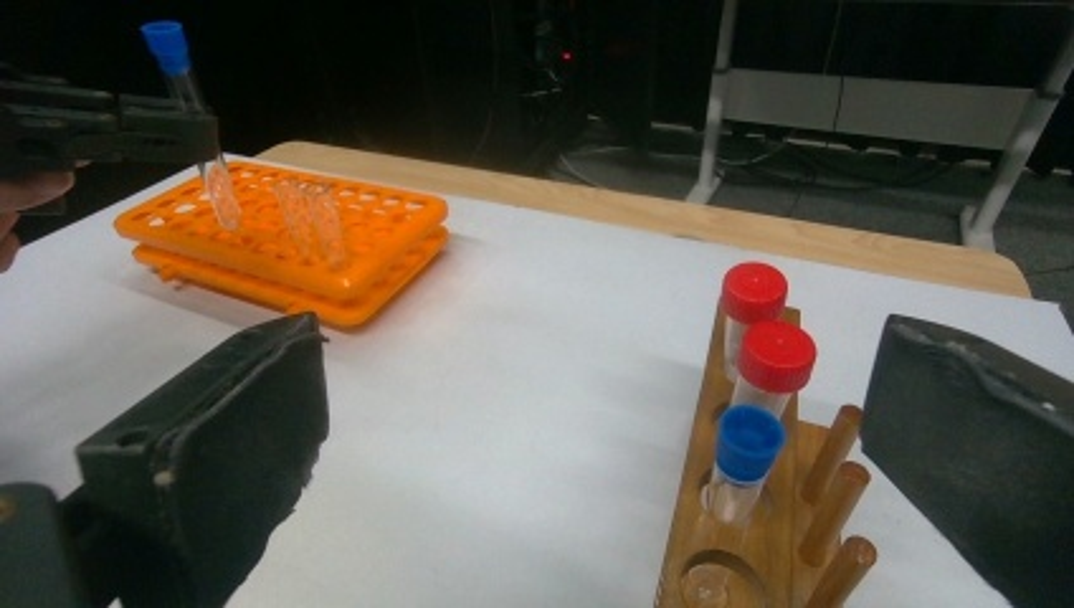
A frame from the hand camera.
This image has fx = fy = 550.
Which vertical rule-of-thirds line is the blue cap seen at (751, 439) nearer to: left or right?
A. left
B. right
B. right

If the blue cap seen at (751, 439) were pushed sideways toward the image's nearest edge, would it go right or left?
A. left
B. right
B. right

